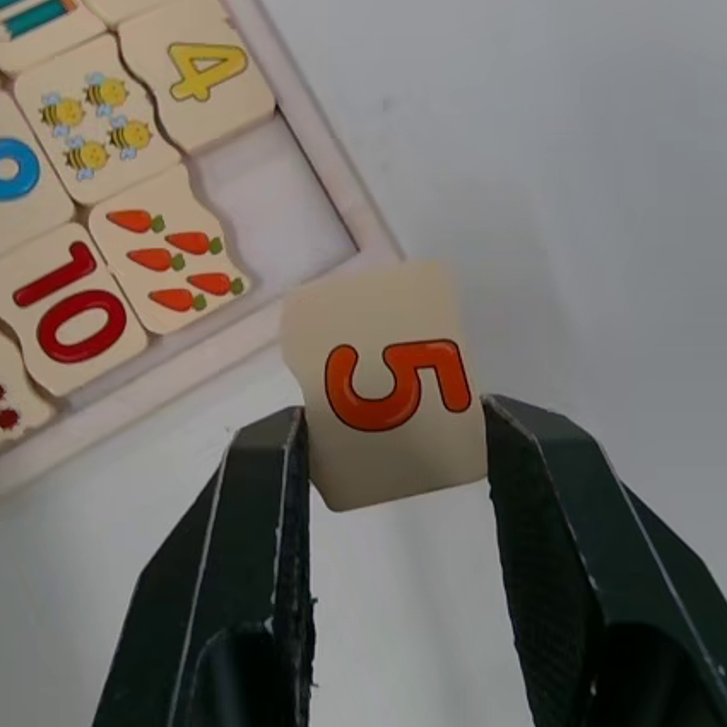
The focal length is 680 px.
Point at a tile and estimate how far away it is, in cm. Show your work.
Location: (86, 110)
Endpoints: (59, 56), (129, 185)
Size in the image = sqrt((129 - 59)^2 + (185 - 56)^2) = 147 px
Actual size ≈ 3.6 cm
Distance from the camera = focal length * actual size / size in the image = 680 * 3.6 / 147 = 16.7 cm
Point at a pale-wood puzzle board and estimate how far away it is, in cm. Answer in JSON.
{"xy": [23, 197], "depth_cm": 16.4}
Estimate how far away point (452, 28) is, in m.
0.18
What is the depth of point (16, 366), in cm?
16.4
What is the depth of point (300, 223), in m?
0.18
